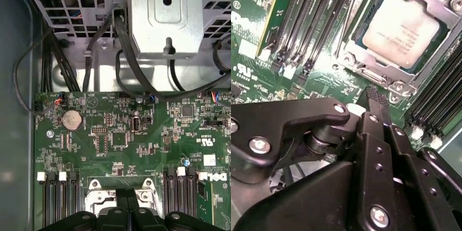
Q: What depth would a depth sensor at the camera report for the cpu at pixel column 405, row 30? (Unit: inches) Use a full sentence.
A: The distance from the camera to the cpu at pixel column 405, row 30 comes out to 6.4 in.
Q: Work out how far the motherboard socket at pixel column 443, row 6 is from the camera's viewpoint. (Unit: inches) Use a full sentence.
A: The distance from the camera to the motherboard socket at pixel column 443, row 6 is 5.9 in.
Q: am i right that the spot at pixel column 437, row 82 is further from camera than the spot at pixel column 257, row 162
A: Yes.
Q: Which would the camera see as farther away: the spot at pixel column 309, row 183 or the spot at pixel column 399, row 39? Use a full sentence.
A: Of the pair the spot at pixel column 309, row 183 and the spot at pixel column 399, row 39, the one farther out is the spot at pixel column 399, row 39.
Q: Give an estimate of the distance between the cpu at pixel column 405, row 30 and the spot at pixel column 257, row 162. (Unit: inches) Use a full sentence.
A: The direct distance between the cpu at pixel column 405, row 30 and the spot at pixel column 257, row 162 works out to 5.4 in.
